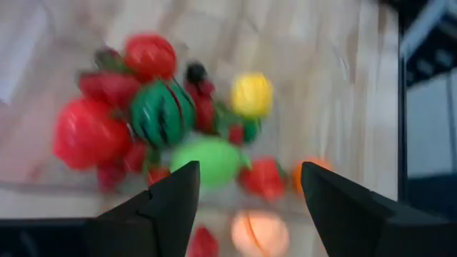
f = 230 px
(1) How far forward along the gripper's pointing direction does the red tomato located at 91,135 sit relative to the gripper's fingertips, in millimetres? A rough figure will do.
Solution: 75 millimetres.
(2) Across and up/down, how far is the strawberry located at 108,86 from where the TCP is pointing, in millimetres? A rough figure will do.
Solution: 117 millimetres to the left / 23 millimetres up.
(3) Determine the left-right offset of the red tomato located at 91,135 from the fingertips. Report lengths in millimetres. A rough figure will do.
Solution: 122 millimetres to the left.
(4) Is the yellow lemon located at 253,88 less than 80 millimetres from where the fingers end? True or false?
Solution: False.
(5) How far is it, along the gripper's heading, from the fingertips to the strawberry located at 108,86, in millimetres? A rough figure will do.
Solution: 105 millimetres.
